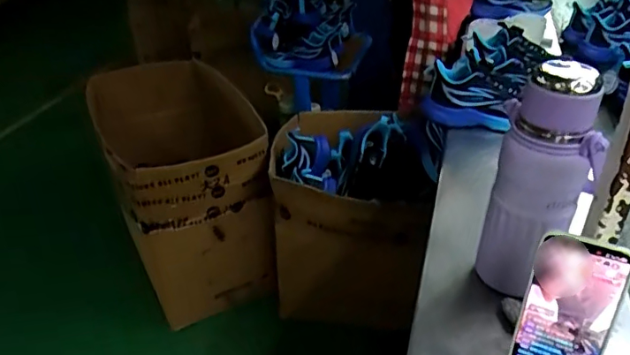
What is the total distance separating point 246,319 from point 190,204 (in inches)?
16.34

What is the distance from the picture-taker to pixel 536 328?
49.2 cm

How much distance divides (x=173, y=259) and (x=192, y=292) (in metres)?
0.134

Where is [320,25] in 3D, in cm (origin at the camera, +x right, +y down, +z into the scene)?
(1.7, -48.4, 168.9)

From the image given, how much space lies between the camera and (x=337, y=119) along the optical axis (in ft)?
5.143

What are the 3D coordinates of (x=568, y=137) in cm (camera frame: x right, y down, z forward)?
(24.7, -3.9, 50.8)

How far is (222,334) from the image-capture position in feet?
4.951

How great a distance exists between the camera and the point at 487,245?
0.604 metres

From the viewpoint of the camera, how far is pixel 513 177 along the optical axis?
558 millimetres

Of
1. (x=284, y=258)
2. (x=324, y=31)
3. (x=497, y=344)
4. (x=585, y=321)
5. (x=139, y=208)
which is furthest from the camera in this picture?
(x=324, y=31)

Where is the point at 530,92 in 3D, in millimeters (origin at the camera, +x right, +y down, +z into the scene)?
(211, -83, 512)

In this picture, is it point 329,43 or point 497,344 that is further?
point 329,43

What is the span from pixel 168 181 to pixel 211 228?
7.97 inches

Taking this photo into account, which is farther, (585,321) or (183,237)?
(183,237)

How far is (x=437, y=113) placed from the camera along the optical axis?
0.998 metres

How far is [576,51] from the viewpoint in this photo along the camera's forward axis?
1.402 meters

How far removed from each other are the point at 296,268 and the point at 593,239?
3.383 feet

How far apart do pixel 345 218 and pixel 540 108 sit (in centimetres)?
76.1

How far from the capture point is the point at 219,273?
1.492m

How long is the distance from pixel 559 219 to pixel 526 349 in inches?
5.61

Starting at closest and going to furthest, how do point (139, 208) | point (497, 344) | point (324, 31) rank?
point (497, 344)
point (139, 208)
point (324, 31)

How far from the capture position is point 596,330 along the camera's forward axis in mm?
463
